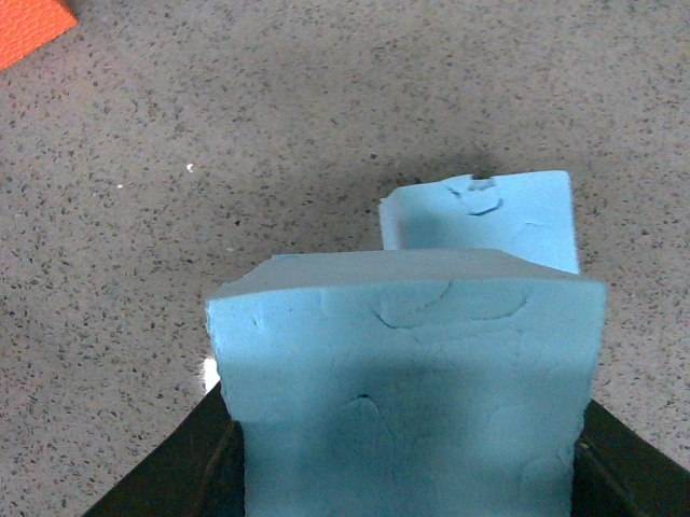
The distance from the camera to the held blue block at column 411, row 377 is 66 millimetres.
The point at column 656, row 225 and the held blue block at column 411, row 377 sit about 213 millimetres from each other.
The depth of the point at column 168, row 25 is 204 millimetres.
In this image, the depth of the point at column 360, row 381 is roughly 66 millimetres.
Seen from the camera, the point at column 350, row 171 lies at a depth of 207 millimetres.
